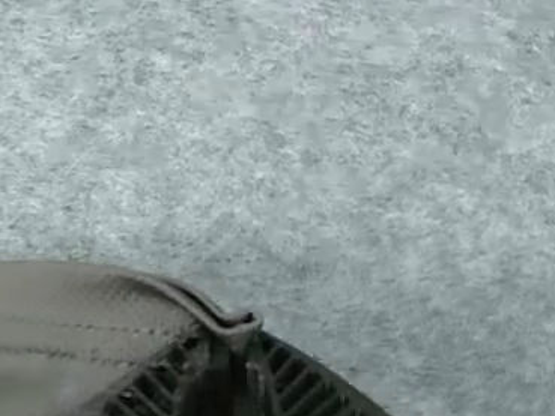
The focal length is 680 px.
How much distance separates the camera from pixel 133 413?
10.5 centimetres

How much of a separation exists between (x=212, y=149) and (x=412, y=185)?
59 mm

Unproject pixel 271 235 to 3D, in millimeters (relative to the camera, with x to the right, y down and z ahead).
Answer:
(-2, 8, 192)

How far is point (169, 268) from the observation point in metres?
0.19

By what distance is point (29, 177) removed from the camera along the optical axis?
0.21 metres

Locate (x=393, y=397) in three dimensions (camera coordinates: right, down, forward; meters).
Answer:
(0.030, 0.049, 0.174)

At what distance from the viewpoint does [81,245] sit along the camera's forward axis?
197 mm

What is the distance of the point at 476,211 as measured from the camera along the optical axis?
0.613 ft

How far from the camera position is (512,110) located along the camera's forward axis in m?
0.19

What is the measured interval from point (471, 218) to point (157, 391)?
107 mm

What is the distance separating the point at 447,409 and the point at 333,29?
4.49 inches

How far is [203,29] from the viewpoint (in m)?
0.21

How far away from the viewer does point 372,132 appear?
7.77 inches

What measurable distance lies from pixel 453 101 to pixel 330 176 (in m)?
0.04

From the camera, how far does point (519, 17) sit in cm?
20.2

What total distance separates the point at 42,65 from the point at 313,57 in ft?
0.27

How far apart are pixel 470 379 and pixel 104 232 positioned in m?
0.11

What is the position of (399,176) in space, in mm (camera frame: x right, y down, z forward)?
(34, -9, 192)
